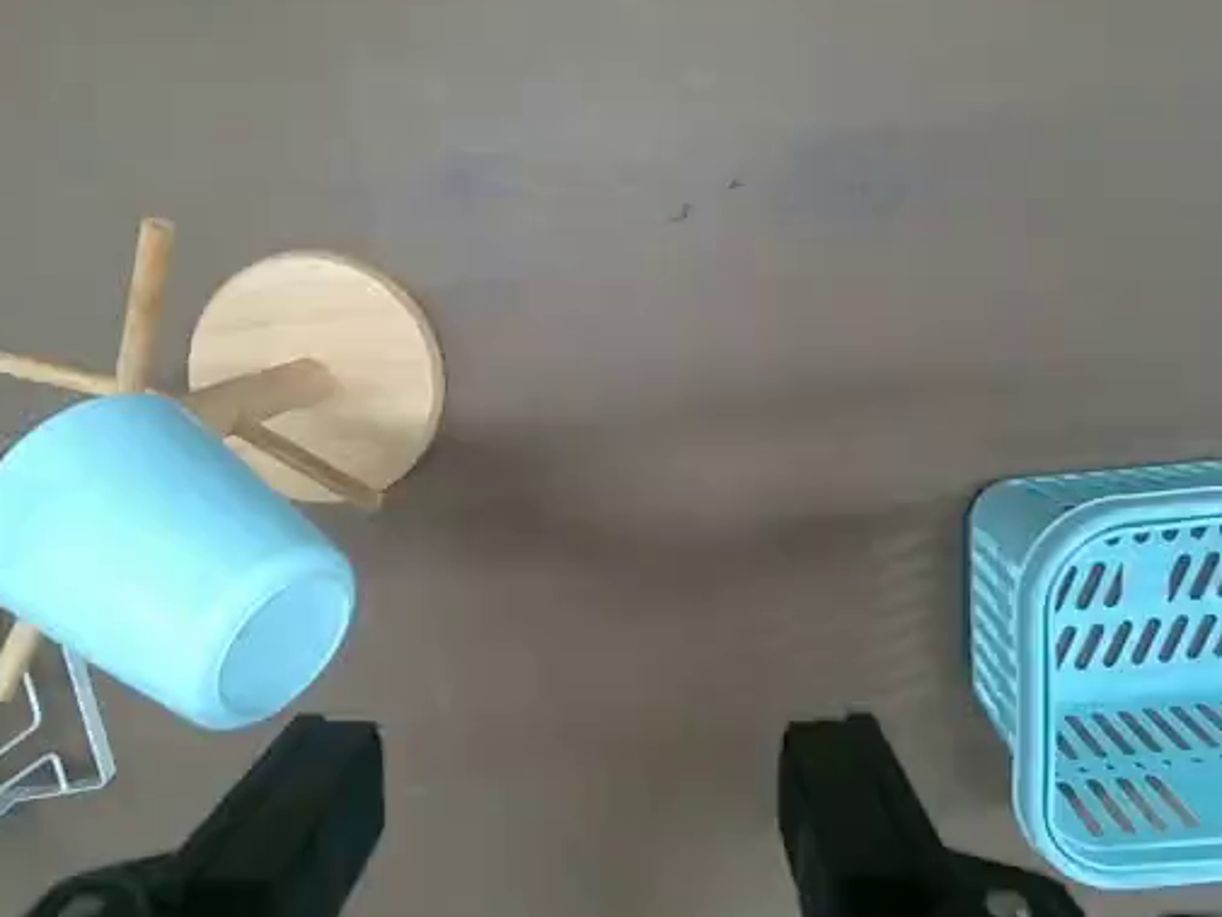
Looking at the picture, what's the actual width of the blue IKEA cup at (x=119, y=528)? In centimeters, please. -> 6.5 centimeters or so.
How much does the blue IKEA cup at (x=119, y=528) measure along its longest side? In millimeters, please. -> Roughly 101 millimeters at its longest.
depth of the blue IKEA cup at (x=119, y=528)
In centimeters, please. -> It's 24.0 centimeters away.
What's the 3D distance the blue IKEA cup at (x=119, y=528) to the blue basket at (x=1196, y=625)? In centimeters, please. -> I get 61.7 centimeters.
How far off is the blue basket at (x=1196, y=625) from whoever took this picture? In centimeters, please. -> Depth: 60.1 centimeters.
